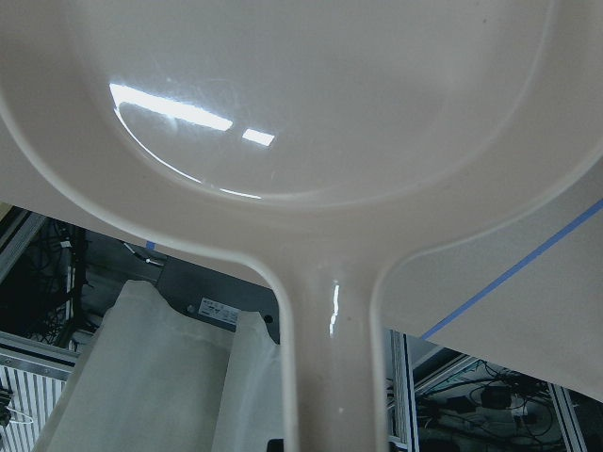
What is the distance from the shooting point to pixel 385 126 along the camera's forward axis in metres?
0.186

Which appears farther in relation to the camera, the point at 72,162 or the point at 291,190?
the point at 291,190

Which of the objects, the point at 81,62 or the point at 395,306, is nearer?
the point at 81,62

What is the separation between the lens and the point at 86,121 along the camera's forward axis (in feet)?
0.543

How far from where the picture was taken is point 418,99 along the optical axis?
186 mm

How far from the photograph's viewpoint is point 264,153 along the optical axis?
184 millimetres

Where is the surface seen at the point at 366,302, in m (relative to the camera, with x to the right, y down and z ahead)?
(0.019, 0.022, 0.128)

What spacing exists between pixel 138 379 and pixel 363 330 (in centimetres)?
91.0

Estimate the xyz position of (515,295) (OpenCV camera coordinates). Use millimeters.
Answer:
(252, 79, 517)

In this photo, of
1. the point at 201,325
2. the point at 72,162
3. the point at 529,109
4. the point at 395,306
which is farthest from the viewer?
the point at 201,325

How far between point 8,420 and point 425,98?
50.77 inches

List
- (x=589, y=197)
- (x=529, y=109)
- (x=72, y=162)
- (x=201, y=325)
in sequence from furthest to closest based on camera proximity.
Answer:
(x=201, y=325) → (x=589, y=197) → (x=529, y=109) → (x=72, y=162)

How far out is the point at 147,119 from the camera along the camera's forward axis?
180mm

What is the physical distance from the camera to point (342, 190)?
0.179m

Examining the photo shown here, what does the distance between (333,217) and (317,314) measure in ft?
0.162

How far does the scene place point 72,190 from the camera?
132 mm

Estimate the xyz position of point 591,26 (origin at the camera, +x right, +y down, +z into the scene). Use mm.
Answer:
(99, -69, 149)

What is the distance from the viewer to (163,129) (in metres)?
0.181

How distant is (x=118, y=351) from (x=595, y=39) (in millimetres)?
948

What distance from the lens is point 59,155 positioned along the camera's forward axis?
5.54 inches

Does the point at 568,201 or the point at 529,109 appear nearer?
the point at 529,109

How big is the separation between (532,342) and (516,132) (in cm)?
50.6

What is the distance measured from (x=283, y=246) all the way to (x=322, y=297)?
0.024 metres
